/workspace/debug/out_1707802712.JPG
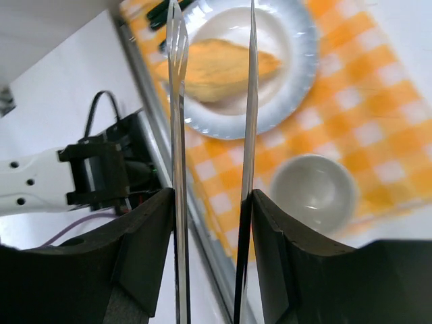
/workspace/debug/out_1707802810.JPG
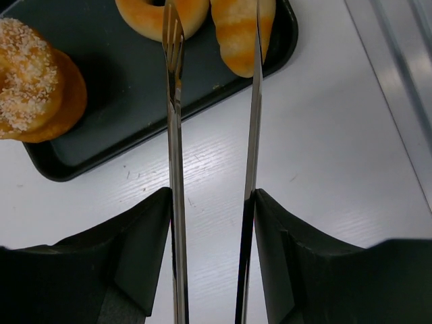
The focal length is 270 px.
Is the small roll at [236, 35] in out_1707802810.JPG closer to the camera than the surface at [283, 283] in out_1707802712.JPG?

No

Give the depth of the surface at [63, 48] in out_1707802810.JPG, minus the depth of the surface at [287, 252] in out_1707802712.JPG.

25.0 centimeters

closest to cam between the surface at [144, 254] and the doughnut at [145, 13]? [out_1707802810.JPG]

The surface at [144, 254]

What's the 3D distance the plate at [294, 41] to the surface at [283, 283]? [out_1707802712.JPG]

32.3 centimeters

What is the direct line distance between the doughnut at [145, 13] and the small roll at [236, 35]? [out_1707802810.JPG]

9.5 centimeters

